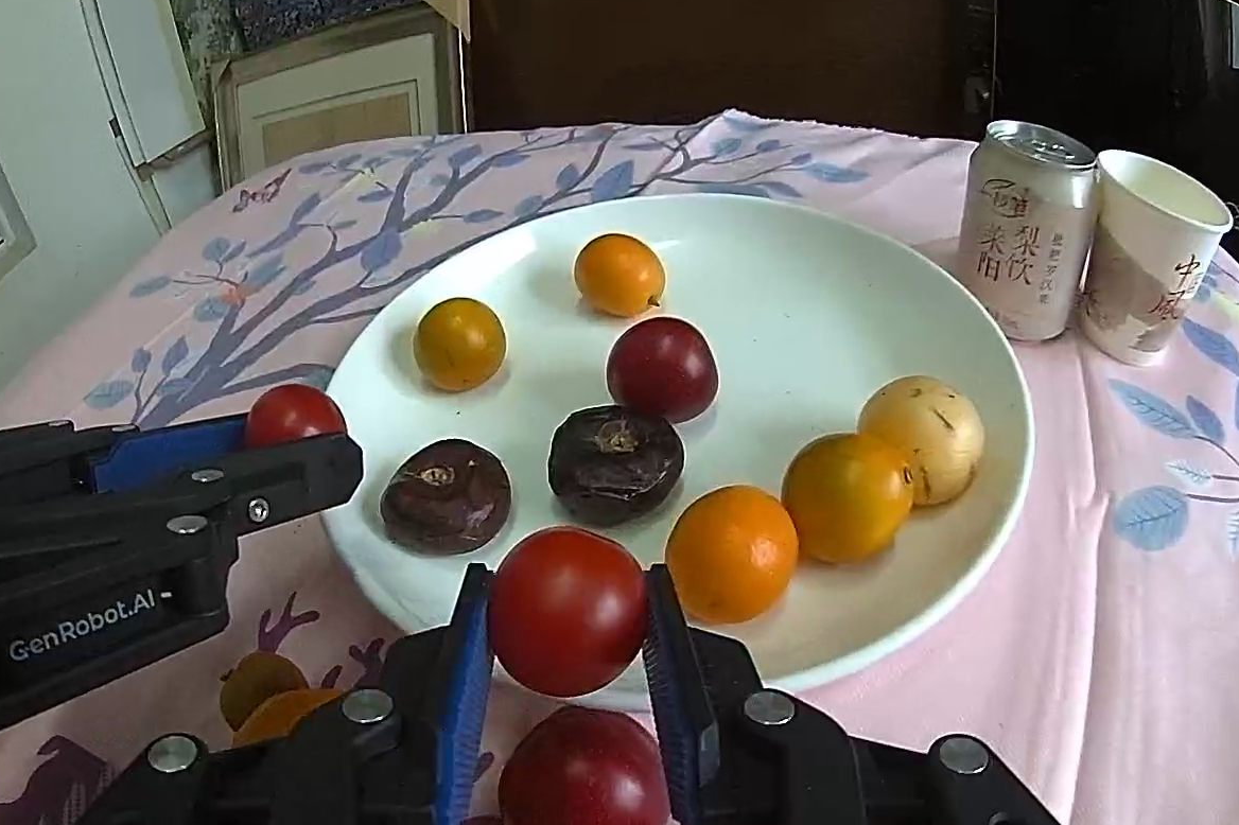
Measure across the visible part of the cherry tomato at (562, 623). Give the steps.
Actual size: about 2.9 cm
Endpoints: (540, 691), (593, 533)
Size in the image = sqrt((593 - 540)^2 + (691 - 533)^2) = 167 px
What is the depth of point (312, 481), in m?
0.141
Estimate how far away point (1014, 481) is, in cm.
15.7
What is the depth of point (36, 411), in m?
0.331
